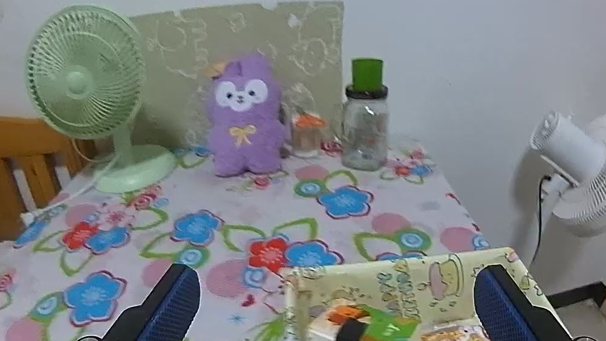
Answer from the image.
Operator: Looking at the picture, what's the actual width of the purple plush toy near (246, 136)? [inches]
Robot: approximately 4.8 inches
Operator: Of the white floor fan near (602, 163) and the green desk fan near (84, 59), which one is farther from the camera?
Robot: the white floor fan
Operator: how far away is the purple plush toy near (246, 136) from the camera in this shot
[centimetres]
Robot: approximately 61.0 centimetres
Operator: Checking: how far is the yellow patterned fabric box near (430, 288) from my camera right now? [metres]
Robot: approximately 0.299 metres
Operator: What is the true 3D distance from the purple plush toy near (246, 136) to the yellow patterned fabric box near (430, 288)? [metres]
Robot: approximately 0.417 metres
